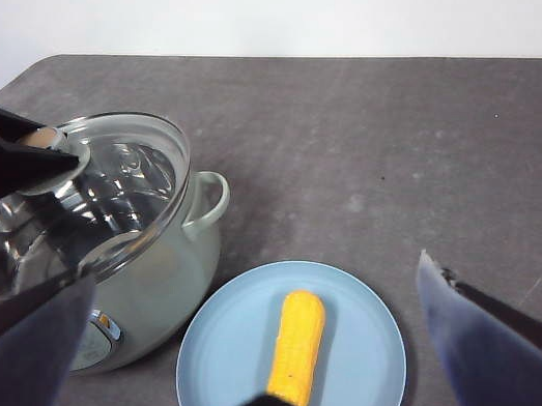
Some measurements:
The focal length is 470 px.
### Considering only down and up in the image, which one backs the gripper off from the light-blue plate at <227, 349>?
Up.

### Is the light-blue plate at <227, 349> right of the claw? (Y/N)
N.

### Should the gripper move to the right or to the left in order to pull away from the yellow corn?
Left.

